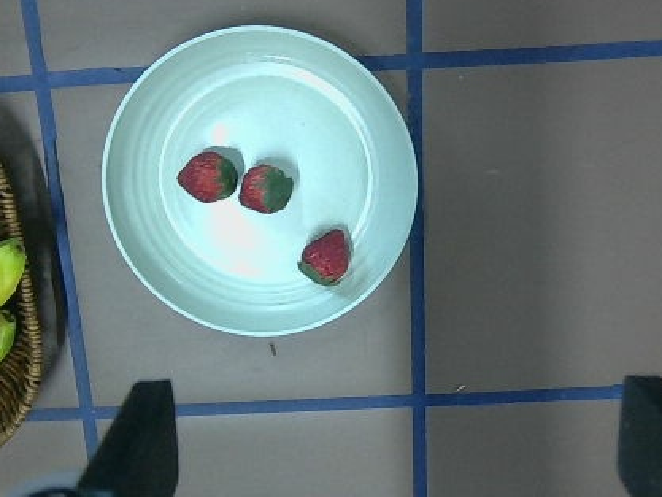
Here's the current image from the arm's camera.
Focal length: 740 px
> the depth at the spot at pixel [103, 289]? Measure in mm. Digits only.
513
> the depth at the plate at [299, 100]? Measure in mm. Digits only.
465
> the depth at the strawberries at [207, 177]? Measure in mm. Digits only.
453
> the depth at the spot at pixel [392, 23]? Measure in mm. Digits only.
455
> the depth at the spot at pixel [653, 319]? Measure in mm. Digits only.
509
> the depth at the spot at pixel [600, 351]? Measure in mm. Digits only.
517
